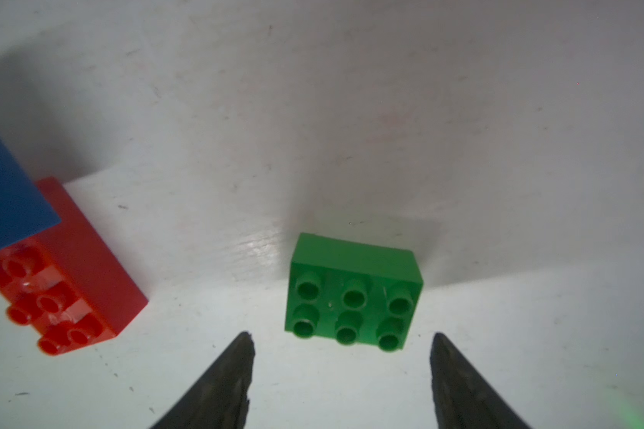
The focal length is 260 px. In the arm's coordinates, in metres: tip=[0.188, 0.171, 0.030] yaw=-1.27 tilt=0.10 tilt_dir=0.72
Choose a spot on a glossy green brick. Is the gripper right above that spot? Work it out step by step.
Glossy green brick: at (353, 290)
Spot straight below the gripper: (338, 339)
Error right in the picture ~ 0.005 m
Error up in the picture ~ 0.023 m
Picture right, in the arm's axes = (cos(yaw), sin(yaw)) = (cos(-1.27), sin(-1.27)) = (0.296, -0.955)
Picture up, in the arm's axes = (-sin(yaw), cos(yaw)) = (0.955, 0.296)
Move = error right * picture right + error up * picture up = 0.005 * (0.296, -0.955) + 0.023 * (0.955, 0.296) = (0.023, 0.002) m
New position = tip + move = (0.188, 0.171) + (0.023, 0.002) = (0.211, 0.173) m
Distance to move = sqrt(0.023**2 + 0.002**2) = 0.023 m
Lined up (within 0.02 m)? 0.023 >= 0.02, so no
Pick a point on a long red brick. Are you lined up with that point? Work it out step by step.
Long red brick: at (85, 265)
Spot straight below the gripper: (338, 339)
Error right in the picture ~ -0.104 m
Error up in the picture ~ 0.020 m
Picture right, in the arm's axes = (cos(yaw), sin(yaw)) = (cos(-1.27), sin(-1.27)) = (0.296, -0.955)
Picture up, in the arm's axes = (-sin(yaw), cos(yaw)) = (0.955, 0.296)
Move = error right * picture right + error up * picture up = -0.104 * (0.296, -0.955) + 0.020 * (0.955, 0.296) = (-0.012, 0.105) m
New position = tip + move = (0.188, 0.171) + (-0.012, 0.105) = (0.176, 0.276) m
Distance to move = sqrt((-0.012)**2 + 0.105**2) = 0.106 m
Lined up (within 0.02 m)? 0.106 >= 0.02, so no
